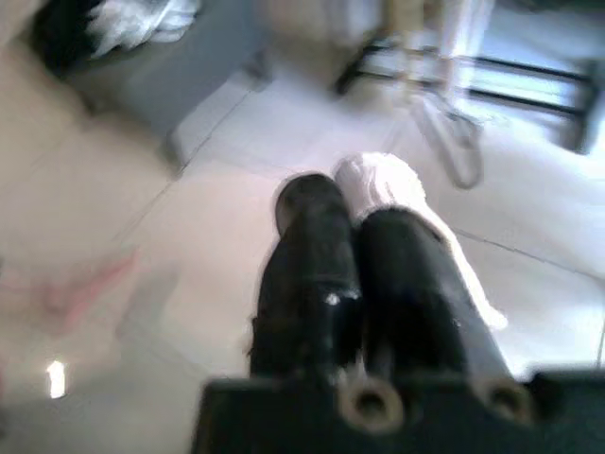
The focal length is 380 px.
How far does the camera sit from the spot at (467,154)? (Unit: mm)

Roughly 1047 millimetres

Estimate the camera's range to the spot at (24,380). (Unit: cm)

Roughly 89.1 centimetres

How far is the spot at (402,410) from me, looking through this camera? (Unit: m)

Roughly 0.060 metres

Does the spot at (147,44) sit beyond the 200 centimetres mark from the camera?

No

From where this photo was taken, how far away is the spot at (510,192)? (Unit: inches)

Roughly 37.3 inches

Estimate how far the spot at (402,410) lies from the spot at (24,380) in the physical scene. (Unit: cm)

Roughly 112.4 centimetres

